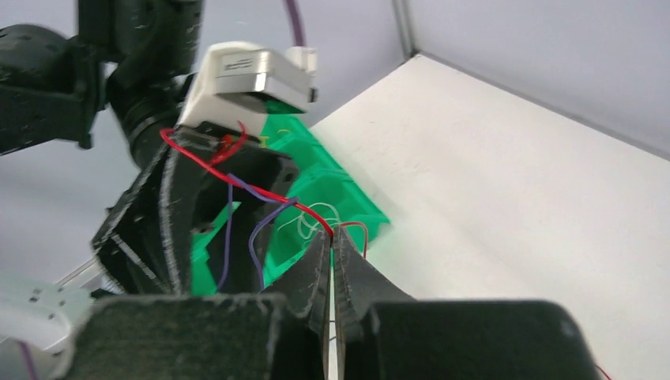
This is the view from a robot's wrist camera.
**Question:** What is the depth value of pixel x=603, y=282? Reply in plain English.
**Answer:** The distance between the lens and pixel x=603, y=282 is 15.2 in.

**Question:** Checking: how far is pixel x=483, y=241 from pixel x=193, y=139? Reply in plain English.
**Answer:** Measured in 3D, the distance from pixel x=483, y=241 to pixel x=193, y=139 is 16.1 in.

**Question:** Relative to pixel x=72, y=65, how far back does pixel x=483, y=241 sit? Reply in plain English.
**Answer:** Seen from the camera, pixel x=483, y=241 lies further off than pixel x=72, y=65 by about 9.3 in.

